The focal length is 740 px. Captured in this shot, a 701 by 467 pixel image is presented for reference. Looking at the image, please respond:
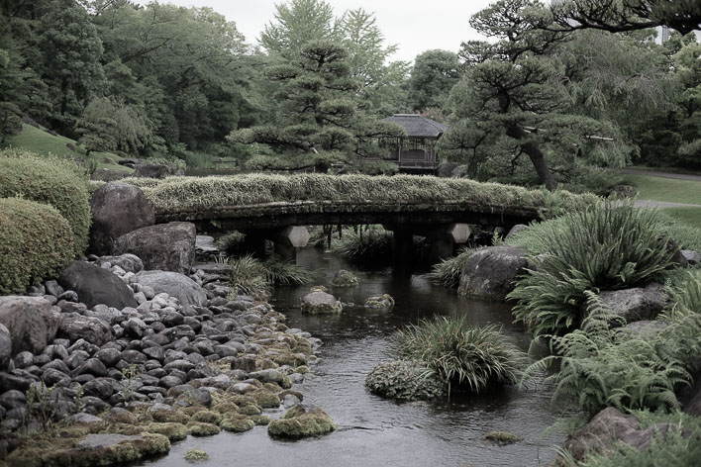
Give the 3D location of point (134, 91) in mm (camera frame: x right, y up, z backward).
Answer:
(-14012, 9203, -48094)

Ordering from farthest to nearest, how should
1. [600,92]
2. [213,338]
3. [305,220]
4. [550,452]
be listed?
[600,92]
[305,220]
[213,338]
[550,452]

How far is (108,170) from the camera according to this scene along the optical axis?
1258 inches

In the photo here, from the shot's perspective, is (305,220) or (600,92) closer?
(305,220)

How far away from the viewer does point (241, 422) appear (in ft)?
24.3

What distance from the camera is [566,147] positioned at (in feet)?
78.3

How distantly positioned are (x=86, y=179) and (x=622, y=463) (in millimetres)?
10893

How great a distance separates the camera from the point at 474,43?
23.6 m

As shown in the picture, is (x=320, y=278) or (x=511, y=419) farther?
(x=320, y=278)

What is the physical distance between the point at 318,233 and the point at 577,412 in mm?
16548

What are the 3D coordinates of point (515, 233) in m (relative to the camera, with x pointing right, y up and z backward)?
(3.81, -0.01, -17.17)

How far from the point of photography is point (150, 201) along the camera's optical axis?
13891 mm

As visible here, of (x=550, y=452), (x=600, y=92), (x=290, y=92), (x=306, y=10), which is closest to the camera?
(x=550, y=452)

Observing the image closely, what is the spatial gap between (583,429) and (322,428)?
266cm

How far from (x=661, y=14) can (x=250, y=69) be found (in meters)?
50.4

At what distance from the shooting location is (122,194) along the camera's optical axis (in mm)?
13203

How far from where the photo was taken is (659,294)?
31.2ft

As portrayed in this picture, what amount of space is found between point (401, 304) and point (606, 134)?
1373 centimetres

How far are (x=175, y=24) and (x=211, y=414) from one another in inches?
2043

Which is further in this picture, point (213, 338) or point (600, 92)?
point (600, 92)

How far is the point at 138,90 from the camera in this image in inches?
1907

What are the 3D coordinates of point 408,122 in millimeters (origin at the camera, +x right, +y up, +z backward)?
(2972, 5714, -38094)

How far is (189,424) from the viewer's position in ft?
24.1
